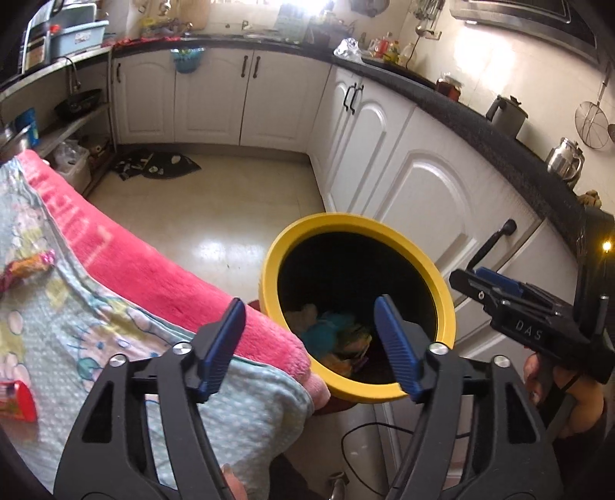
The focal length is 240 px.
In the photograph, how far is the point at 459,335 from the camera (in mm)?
321

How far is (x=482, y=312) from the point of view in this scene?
0.932 feet

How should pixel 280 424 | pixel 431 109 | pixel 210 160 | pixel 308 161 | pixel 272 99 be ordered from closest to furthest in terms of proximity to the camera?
1. pixel 280 424
2. pixel 431 109
3. pixel 272 99
4. pixel 210 160
5. pixel 308 161

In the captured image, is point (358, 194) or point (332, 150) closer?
point (358, 194)

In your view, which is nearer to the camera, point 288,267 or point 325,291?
point 288,267

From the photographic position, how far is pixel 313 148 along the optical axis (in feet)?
4.195

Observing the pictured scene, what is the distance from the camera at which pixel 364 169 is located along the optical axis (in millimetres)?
711

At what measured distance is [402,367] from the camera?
7.6cm

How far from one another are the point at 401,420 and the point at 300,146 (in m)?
1.422

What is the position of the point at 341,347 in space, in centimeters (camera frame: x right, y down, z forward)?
(6.6, 19.2, 41.3)

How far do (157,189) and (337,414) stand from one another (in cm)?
126.8

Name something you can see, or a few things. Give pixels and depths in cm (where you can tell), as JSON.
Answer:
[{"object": "red packet", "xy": [17, 400]}, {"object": "yellow bin", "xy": [268, 269], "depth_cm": 26.5}, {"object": "orange-pink wrapper", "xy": [27, 267]}, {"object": "table", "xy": [127, 334], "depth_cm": 13.0}]

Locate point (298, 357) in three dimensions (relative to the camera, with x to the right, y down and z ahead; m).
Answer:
(-0.006, 0.088, 0.171)

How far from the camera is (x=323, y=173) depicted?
111.7 cm

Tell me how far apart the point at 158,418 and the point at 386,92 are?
801 millimetres

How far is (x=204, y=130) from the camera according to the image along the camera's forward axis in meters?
1.180

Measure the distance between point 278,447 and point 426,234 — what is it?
44.2 centimetres

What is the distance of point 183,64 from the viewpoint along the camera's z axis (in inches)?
31.15
